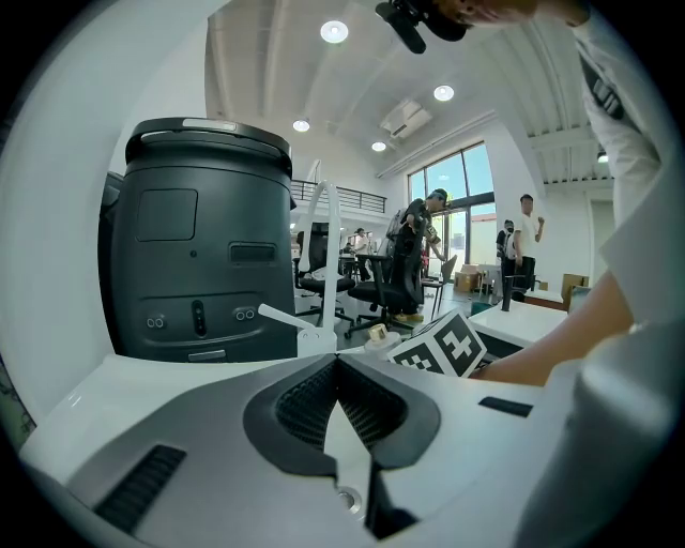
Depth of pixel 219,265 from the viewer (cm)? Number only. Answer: 33.0
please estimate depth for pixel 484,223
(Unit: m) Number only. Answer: 3.373
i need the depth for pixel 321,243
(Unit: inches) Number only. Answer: 71.9
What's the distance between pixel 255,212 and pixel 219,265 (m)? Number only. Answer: 0.159
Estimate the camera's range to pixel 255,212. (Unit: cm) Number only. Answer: 37.0
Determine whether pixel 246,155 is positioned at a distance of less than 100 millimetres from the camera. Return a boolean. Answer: false
